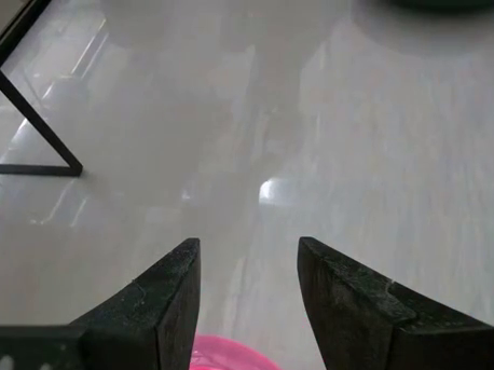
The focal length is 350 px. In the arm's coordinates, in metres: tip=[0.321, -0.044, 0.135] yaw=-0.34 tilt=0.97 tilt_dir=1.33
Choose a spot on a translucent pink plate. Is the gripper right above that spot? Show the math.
Translucent pink plate: at (229, 366)
Going straight down, the gripper lands at: (266, 352)
Offset right in the image ≈ -0.025 m
Offset up in the image ≈ -0.008 m
Image right, in the arm's axes = (cos(yaw), sin(yaw)) = (cos(-0.34), sin(-0.34)) = (0.943, -0.333)
Image up, in the arm's axes = (-sin(yaw), cos(yaw)) = (0.333, 0.943)
Move = offset right × image right + offset up × image up = -0.025 × (0.943, -0.333) + (-0.008) × (0.333, 0.943) = (-0.026, 0.001) m
Goal = tip + move = (0.321, -0.044) + (-0.026, 0.001) = (0.295, -0.043) m
Length of the move = √((-0.026)² + 0.001²) = 0.026 m
Lined up (within 0.02 m)? 0.026 ≥ 0.02, so no
